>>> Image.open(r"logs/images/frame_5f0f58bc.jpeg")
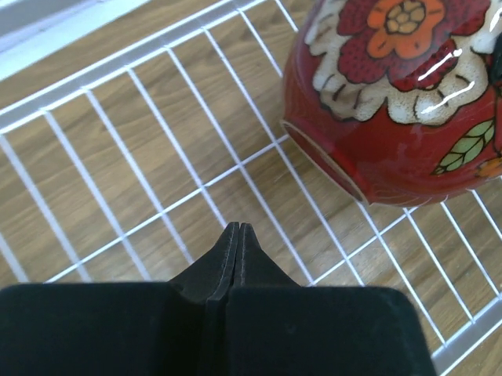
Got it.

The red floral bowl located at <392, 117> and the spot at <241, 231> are 73 mm apart.
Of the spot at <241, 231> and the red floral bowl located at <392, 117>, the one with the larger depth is the spot at <241, 231>.
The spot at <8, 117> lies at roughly 209 mm from the camera.
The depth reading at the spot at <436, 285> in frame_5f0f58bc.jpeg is 246 mm.
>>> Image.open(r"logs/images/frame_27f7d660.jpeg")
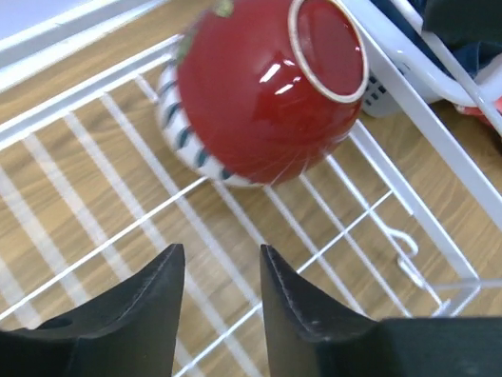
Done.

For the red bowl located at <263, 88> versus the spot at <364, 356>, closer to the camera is the spot at <364, 356>.
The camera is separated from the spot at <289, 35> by 174 mm.
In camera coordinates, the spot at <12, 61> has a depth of 177 mm.
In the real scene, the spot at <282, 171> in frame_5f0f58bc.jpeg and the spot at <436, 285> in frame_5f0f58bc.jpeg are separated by 156 mm, point to point.
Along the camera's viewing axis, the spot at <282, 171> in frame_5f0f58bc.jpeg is 235 mm out.
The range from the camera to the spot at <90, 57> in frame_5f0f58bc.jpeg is 221 mm.
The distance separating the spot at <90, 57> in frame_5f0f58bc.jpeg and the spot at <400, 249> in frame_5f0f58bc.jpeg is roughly 278 mm.
